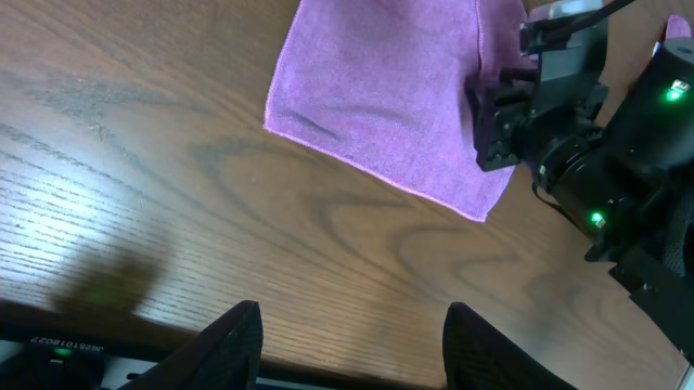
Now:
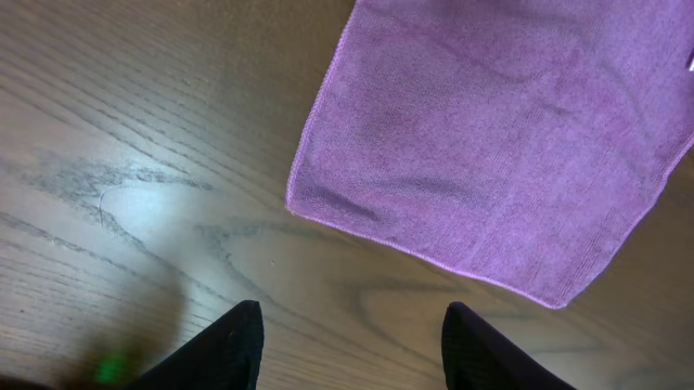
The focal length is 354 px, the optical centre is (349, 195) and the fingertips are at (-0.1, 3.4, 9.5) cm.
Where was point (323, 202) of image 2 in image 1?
[295, 120]
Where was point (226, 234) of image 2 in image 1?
[214, 152]
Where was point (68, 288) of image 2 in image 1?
[66, 202]
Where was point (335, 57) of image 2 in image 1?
[301, 5]
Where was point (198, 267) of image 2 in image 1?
[190, 182]
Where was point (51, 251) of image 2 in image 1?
[51, 165]
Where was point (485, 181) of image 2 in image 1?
[416, 110]
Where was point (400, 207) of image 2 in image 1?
[355, 129]
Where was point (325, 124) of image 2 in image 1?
[295, 57]
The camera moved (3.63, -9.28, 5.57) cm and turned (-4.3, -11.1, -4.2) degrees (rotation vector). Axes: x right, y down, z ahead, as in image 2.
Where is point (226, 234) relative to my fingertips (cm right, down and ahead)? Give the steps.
In image 1: (214, 152)
Lens distortion: small
Corrected for the turn = (214, 152) rotated by (4.3, 11.1, 4.2) degrees = (291, 121)
Disparity in y = 121 − 234 = -113 px
Pixels from centre = 121 − 195 = -74 px
Depth = (focal length × move down − pixels from centre × move ahead) / disparity = (354 × (-9.28) − (-74) × 5.57) / (-113) = (-3285.12 − (-412.18)) / (-113) = -2872.94 / (-113) = 25.4 cm
Right of the camera = (x − centre x) × depth / focal length = (226 − 349) × 25.4 / 354 = -8.8 cm
Down from the camera = (y − centre y) × depth / focal length = (234 − 195) × 25.4 / 354 = 2.8 cm
From the fingertips = (right, down, depth) − fingertips = (-8.8, 2.8, 25.4) − (-0.1, 3.4, 9.5) = (-8.7, -0.6, 15.9) cm
If I closed now, would that point be between the fingertips? no
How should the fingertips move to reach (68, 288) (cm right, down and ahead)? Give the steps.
In image 1: (66, 202)
Lens distortion: small
Corrected for the turn = (66, 202) rotated by (4.3, 11.1, 4.2) degrees = (165, 160)
Disparity in y = 160 − 288 = -128 px
Pixels from centre = 160 − 195 = -35 px
Depth = (focal length × move down − pixels from centre × move ahead) / disparity = (354 × (-9.28) − (-35) × 5.57) / (-128) = (-3285.12 − (-194.95)) / (-128) = -3090.17 / (-128) = 24.1 cm
Right of the camera ≈ -19.4 cm
Down from the camera ≈ 6.5 cm
From the fingertips = (right, down, depth) − fingertips = (-19.4, 6.5, 24.1) − (-0.1, 3.4, 9.5) = (-19.3, 3.1, 14.6) cm
If I closed now, would that point be between the fingertips? no
